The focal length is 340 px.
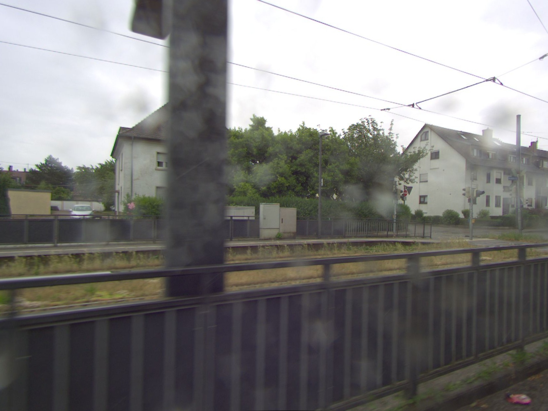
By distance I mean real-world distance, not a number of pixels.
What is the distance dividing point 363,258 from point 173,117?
28.6ft

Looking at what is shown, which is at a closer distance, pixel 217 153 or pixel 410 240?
pixel 217 153

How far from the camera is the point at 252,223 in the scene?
44.8ft

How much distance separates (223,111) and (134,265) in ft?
24.5

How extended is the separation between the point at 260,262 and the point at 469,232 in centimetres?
1505

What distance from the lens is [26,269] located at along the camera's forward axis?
7.98 m

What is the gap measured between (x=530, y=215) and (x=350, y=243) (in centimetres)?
3416

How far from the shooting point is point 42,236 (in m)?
10.5

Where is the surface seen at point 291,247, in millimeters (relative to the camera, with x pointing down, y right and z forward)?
(1417, 639, 11754)

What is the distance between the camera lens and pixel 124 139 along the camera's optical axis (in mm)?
28232

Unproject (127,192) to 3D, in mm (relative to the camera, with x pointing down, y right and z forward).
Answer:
(-852, -10494, 24667)

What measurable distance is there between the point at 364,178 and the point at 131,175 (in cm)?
1958

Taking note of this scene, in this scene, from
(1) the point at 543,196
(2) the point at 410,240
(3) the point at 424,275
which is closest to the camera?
(3) the point at 424,275

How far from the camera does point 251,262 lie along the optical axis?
8784 mm

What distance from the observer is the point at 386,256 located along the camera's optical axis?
32.6ft

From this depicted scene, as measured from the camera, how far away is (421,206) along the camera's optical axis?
4360 centimetres

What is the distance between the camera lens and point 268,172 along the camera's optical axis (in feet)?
72.1

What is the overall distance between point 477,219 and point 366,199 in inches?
683

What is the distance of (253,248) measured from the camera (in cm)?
1121

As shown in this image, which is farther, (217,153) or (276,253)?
(276,253)

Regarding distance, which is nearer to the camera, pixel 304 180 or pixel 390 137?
pixel 304 180

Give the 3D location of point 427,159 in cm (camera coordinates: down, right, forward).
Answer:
(-574, 1986, 4279)

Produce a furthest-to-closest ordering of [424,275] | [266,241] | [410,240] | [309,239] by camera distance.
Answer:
[410,240], [309,239], [266,241], [424,275]
